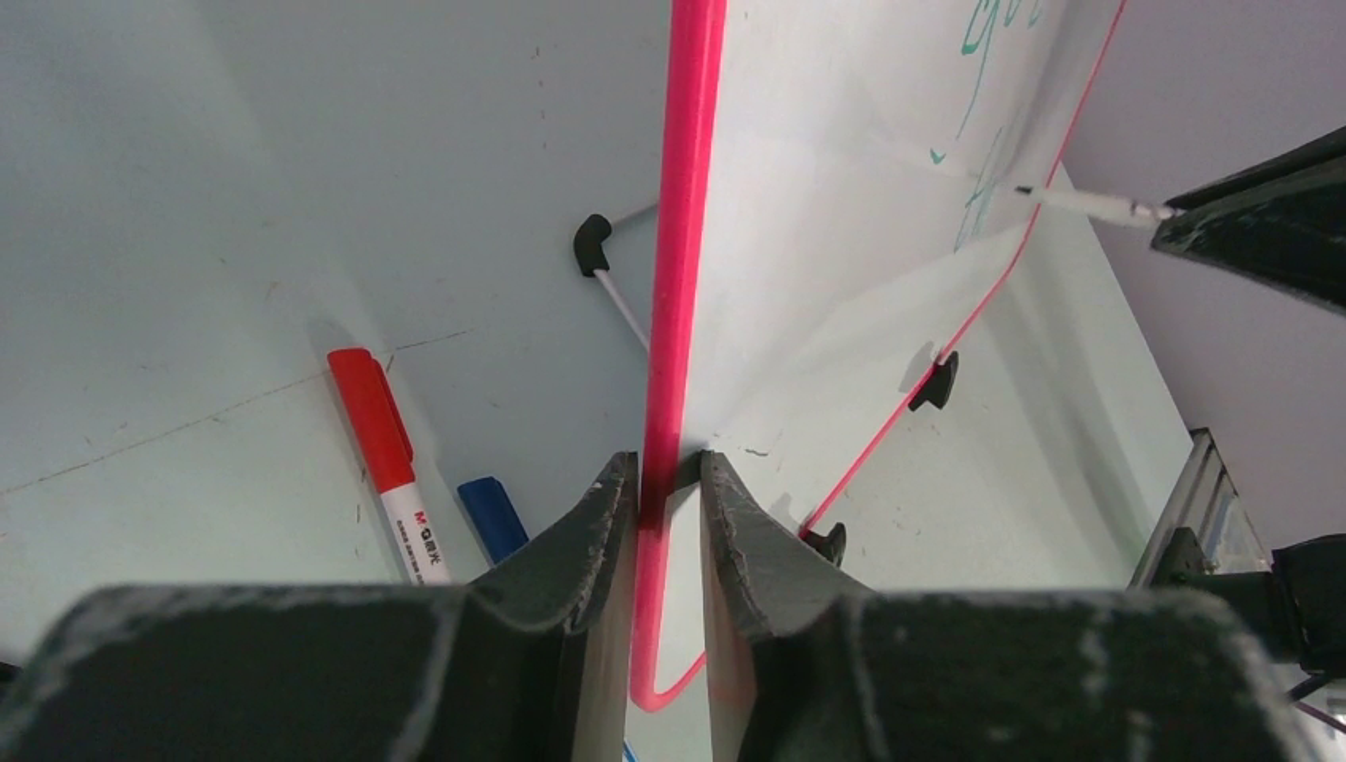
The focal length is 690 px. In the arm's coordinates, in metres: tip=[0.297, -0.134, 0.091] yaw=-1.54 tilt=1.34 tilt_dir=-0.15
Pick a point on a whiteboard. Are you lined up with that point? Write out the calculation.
Whiteboard: at (867, 115)
Where the gripper would land if lowered vertically: (506, 532)
Gap right in the picture ~ 0.013 m
Gap up in the picture ~ 0.067 m
Picture right, in the arm's axes = (cos(yaw), sin(yaw)) = (cos(-1.54), sin(-1.54)) = (0.031, -1.000)
Picture up, in the arm's axes = (-sin(yaw), cos(yaw)) = (1.000, 0.031)
Move = gap right * picture right + gap up * picture up = 0.013 * (0.031, -1.000) + 0.067 * (1.000, 0.031) = (0.067, -0.011) m
New position = tip + move = (0.297, -0.134) + (0.067, -0.011) = (0.364, -0.145) m
Length of the move = sqrt(0.067**2 + (-0.011)**2) = 0.068 m
Lined up (within 0.02 m)? 0.068 >= 0.02, so no
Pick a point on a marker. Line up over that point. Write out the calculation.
Marker: at (357, 372)
Where the gripper would land if lowered vertically: (506, 532)
Gap right in the picture ~ -0.053 m
Gap up in the picture ~ 0.038 m
Picture right, in the arm's axes = (cos(yaw), sin(yaw)) = (cos(-1.54), sin(-1.54)) = (0.031, -1.000)
Picture up, in the arm's axes = (-sin(yaw), cos(yaw)) = (1.000, 0.031)
Move = gap right * picture right + gap up * picture up = -0.053 * (0.031, -1.000) + 0.038 * (1.000, 0.031) = (0.036, 0.054) m
New position = tip + move = (0.297, -0.134) + (0.036, 0.054) = (0.333, -0.080) m
Length of the move = sqrt(0.036**2 + 0.054**2) = 0.065 m
Lined up before moving (within 0.02 m)? 0.065 >= 0.02, so no
